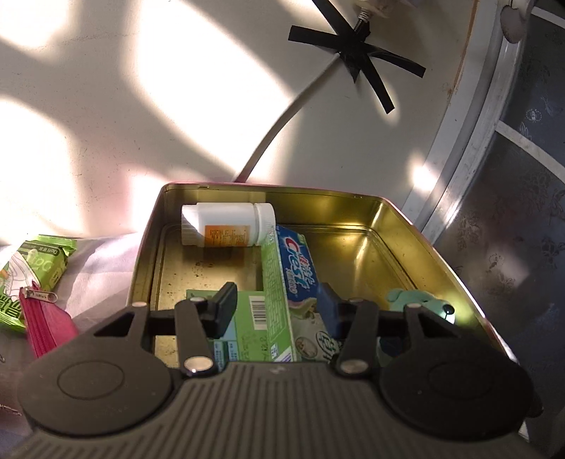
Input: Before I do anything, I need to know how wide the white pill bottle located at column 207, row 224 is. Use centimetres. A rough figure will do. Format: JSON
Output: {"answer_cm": 5}
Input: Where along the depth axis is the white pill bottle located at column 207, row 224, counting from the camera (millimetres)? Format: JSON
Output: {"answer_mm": 278}
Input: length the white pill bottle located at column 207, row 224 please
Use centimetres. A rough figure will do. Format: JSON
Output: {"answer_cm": 10}
